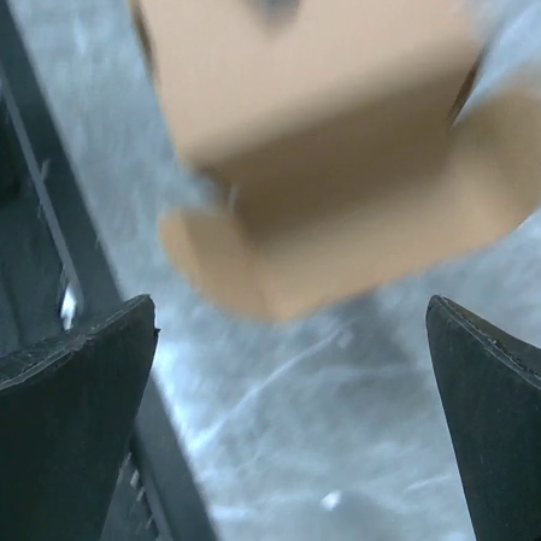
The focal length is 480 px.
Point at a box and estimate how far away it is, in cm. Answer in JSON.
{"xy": [317, 113], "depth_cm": 15.7}
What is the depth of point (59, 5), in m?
0.48
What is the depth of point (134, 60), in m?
0.45
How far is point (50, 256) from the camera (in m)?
0.37
